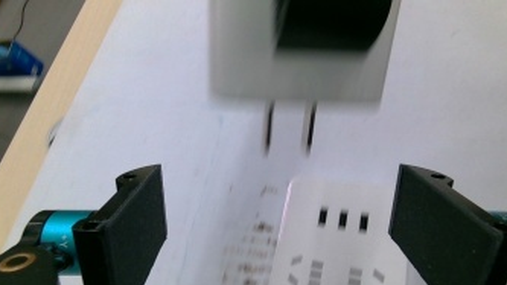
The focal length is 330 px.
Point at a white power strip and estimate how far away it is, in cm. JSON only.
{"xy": [331, 281], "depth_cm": 21.7}
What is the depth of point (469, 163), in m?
0.251
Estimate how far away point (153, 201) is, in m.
0.103
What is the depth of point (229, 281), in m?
0.263
